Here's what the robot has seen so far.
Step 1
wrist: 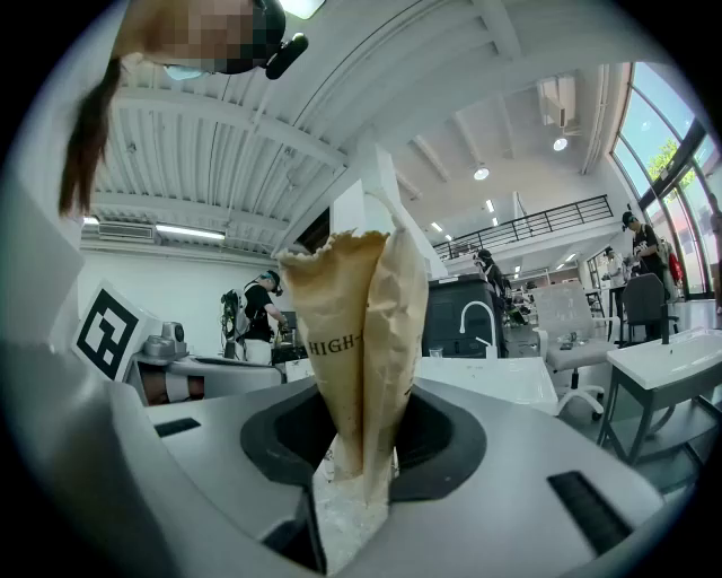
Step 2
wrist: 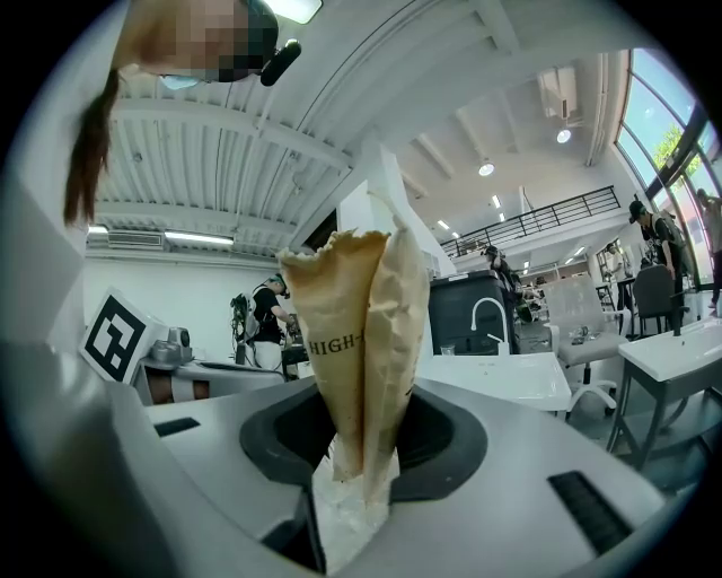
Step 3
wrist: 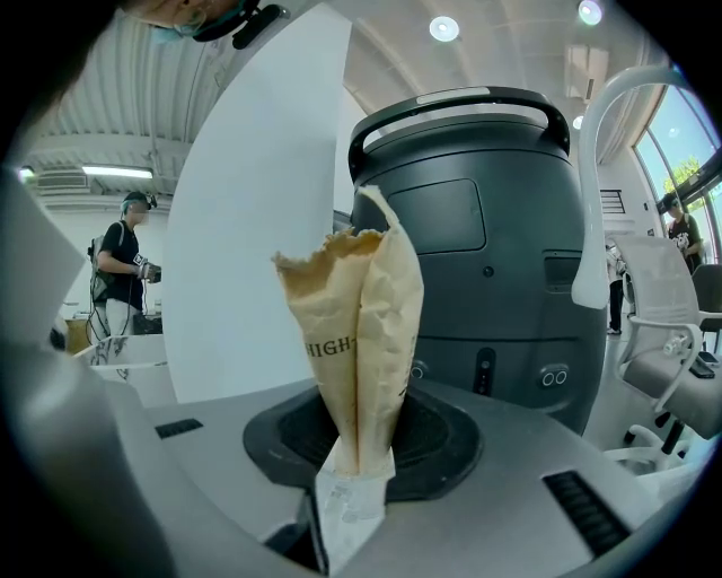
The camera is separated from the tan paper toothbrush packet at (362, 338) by 0.07 meters.
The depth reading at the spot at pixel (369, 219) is 0.31 meters.
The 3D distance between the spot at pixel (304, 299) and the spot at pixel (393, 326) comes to 0.04 meters.
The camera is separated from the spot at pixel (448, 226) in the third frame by 0.24 meters.
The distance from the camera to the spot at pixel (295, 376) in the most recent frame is 0.24 meters.
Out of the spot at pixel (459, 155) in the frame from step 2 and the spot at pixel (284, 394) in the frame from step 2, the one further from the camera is the spot at pixel (459, 155) in the frame from step 2.
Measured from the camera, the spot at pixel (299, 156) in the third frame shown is 0.24 meters away.
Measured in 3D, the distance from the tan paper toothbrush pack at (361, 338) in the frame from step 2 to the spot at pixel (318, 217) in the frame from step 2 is 2.72 meters.
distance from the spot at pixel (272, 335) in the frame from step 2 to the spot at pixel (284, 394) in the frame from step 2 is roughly 1.65 meters
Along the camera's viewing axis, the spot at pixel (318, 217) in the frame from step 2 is 2.44 meters out.
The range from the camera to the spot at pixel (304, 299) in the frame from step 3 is 0.07 meters.
